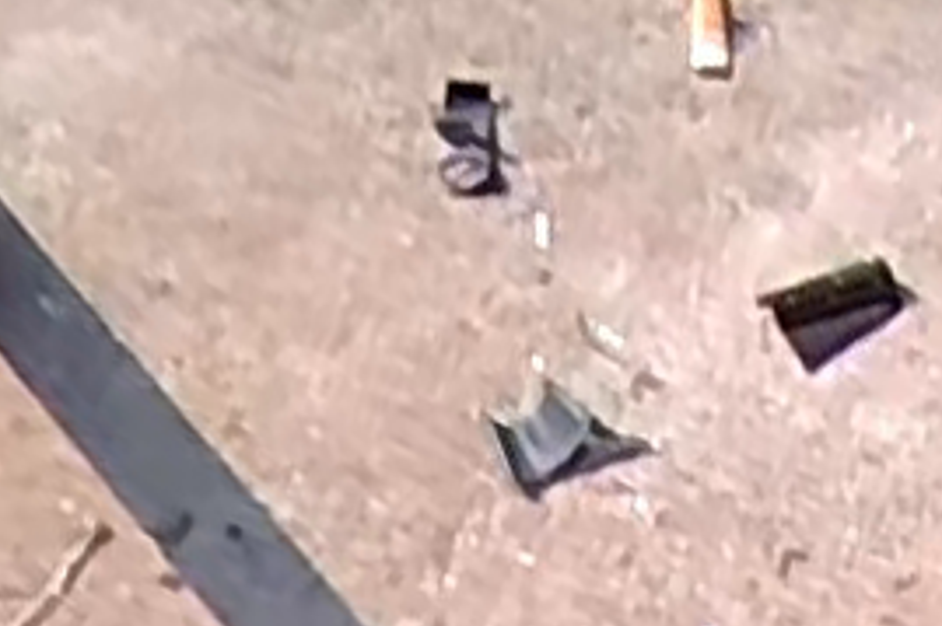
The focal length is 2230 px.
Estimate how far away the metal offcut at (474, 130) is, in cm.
62.7
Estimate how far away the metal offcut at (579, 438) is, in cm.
58.1
